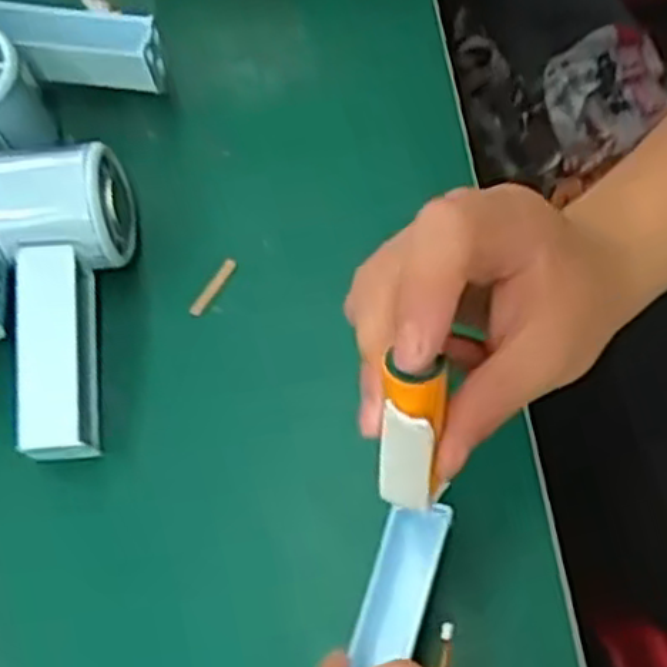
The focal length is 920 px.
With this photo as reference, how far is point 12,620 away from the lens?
1.426 feet

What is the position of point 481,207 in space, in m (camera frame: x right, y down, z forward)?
(0.051, -0.041, 0.323)

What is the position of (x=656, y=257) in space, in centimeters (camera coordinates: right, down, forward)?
(13.6, -3.2, 38.6)

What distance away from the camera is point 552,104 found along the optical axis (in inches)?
43.11

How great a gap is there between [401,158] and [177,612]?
0.889 feet

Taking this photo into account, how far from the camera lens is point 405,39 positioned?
55.7 cm

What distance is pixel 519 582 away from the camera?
43.3 centimetres

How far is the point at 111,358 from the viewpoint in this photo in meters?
0.480

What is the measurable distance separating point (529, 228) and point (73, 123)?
0.312 meters

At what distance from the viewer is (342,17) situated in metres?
0.568

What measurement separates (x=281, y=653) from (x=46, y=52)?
1.091 feet

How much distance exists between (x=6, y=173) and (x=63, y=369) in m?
0.097

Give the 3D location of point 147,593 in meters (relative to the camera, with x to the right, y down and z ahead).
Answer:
(-0.089, 0.126, 0.445)

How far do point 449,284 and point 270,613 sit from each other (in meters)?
0.222

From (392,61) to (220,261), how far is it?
153mm

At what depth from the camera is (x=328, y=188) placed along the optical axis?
53.5 cm

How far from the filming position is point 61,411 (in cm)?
45.1

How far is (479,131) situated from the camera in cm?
139.4
